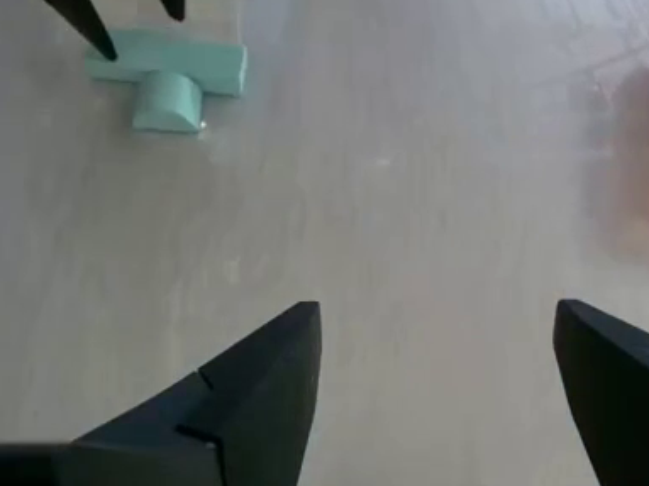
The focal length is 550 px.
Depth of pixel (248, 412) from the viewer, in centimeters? 6.8
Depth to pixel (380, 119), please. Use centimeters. 35.2
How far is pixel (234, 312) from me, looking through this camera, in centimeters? 28.8
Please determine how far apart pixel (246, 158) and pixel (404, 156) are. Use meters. 0.095
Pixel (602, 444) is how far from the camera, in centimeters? 8.5
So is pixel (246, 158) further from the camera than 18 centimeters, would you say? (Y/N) Y
